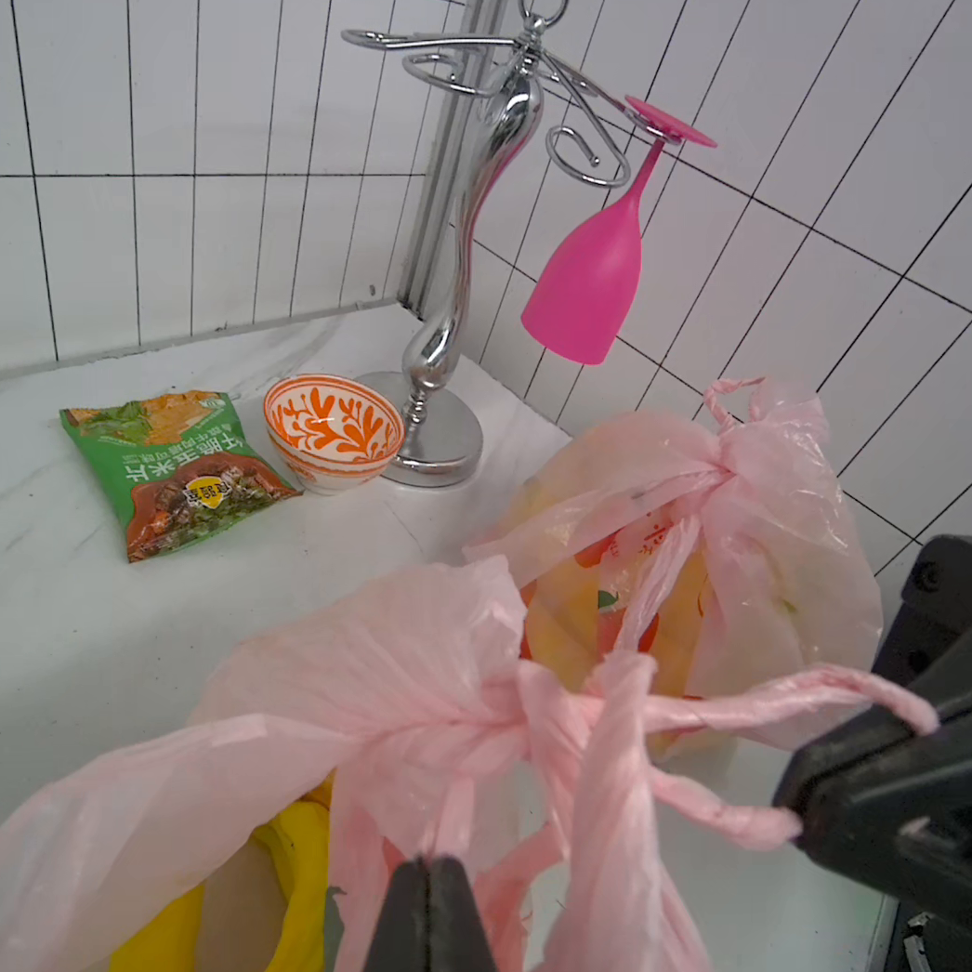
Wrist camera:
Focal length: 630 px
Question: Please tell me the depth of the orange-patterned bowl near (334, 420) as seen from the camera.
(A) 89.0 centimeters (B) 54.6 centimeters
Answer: B

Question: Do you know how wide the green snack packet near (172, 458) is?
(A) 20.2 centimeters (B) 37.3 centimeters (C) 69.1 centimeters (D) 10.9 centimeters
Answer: D

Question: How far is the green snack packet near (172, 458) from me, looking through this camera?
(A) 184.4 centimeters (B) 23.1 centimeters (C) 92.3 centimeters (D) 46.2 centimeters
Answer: D

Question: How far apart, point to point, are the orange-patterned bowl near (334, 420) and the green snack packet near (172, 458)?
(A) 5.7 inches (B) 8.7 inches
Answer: A

